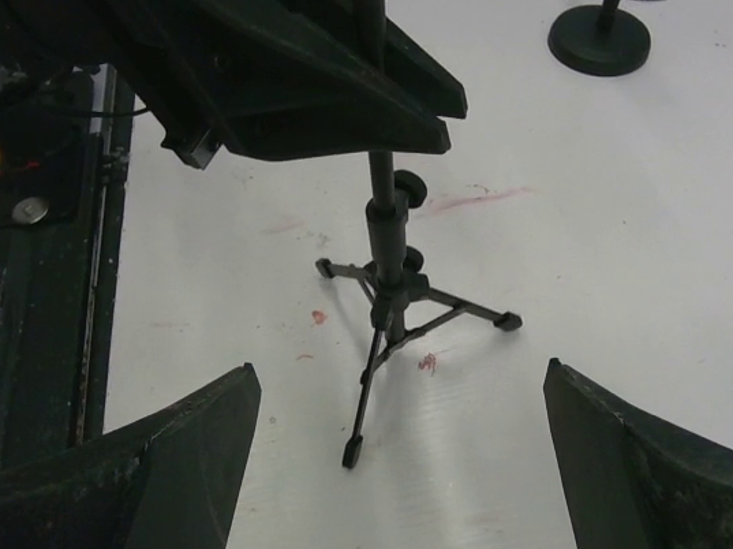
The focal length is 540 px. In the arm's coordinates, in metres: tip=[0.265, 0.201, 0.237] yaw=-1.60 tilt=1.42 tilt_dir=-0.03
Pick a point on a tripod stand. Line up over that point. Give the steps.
Tripod stand: pixel (389, 299)
Spot straight below the gripper: (403, 522)
Error right in the picture ≈ -0.007 m
Error up in the picture ≈ 0.085 m
Picture right, in the arm's axes = (cos(yaw), sin(yaw)) = (cos(-1.60), sin(-1.60)) = (-0.029, -1.000)
Picture up, in the arm's axes = (-sin(yaw), cos(yaw)) = (1.000, -0.029)
Move = error right × picture right + error up × picture up = -0.007 × (-0.029, -1.000) + 0.085 × (1.000, -0.029) = (0.085, 0.005) m
Target = tip + move = (0.265, 0.201) + (0.085, 0.005) = (0.350, 0.206) m
Distance to move = √(0.085² + 0.005²) = 0.085 m
Already lined up (within 0.02 m)? 0.085 ≥ 0.02, so no
